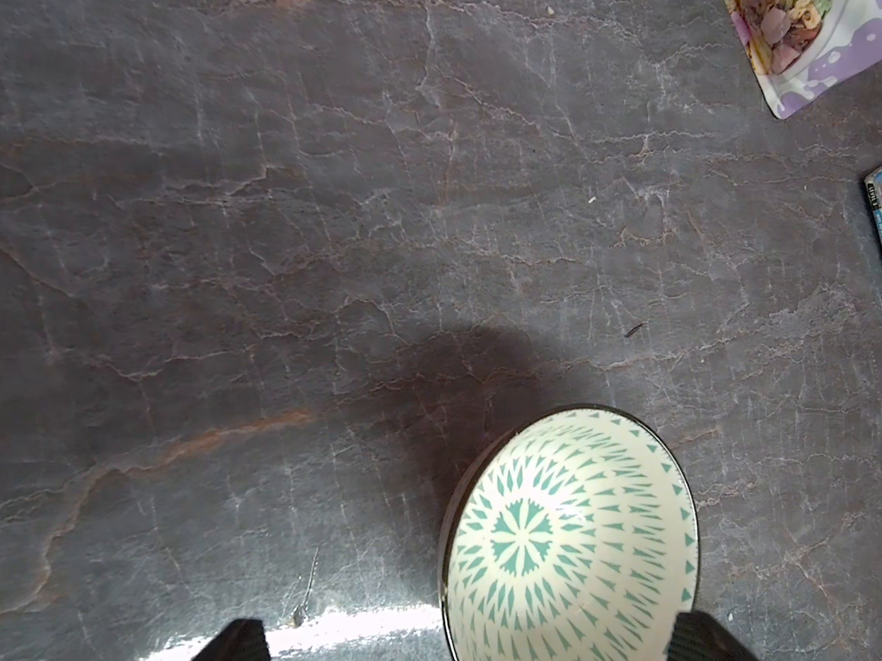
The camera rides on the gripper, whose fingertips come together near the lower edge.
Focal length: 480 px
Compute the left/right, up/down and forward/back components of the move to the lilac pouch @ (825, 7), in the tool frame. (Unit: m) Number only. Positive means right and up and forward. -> (0.208, 0.139, 0.274)
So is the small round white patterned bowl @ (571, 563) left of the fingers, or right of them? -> right
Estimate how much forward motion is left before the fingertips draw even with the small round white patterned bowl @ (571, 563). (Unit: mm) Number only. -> 104
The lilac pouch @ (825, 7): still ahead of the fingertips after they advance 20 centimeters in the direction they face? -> Yep
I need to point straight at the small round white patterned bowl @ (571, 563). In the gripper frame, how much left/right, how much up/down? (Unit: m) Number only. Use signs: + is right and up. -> (0.049, -0.095)
